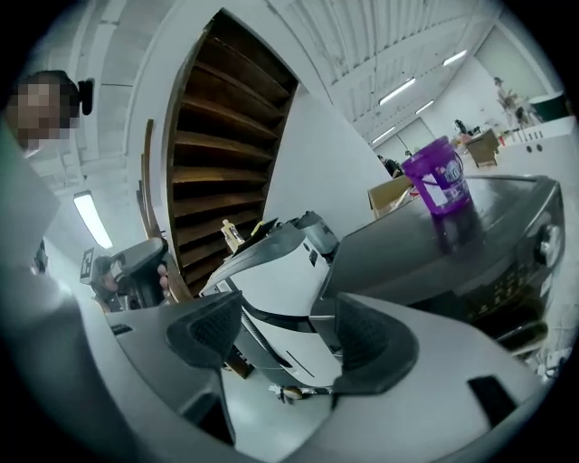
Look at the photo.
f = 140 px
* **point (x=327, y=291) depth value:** 13 in
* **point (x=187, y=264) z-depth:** 47 in
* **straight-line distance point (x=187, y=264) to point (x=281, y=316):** 48 in
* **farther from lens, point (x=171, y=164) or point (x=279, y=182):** point (x=279, y=182)
